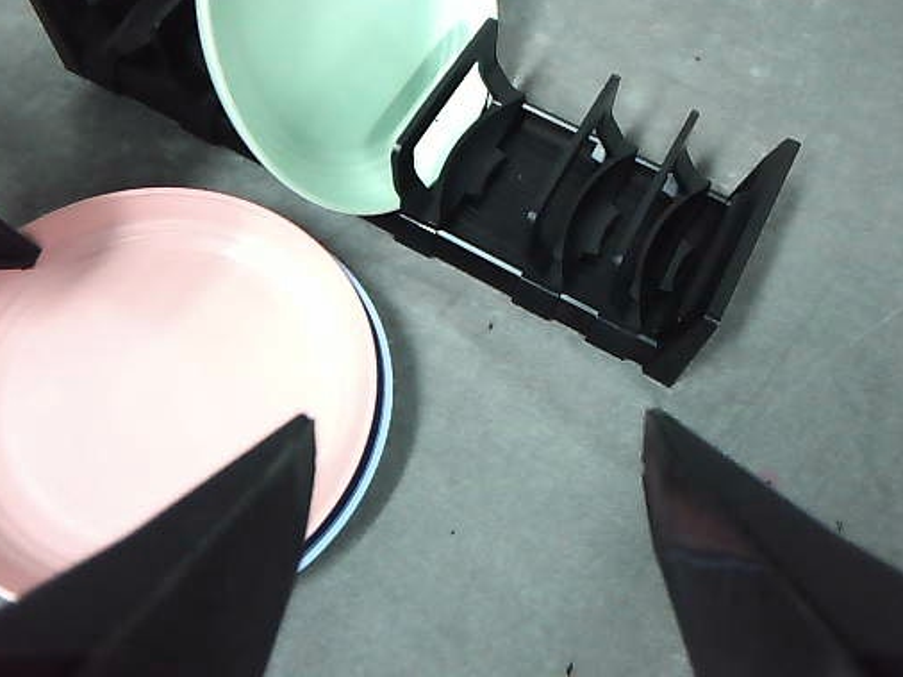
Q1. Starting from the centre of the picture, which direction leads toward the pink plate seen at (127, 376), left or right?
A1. Left.

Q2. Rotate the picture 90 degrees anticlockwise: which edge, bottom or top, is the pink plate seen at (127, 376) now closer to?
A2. Bottom.

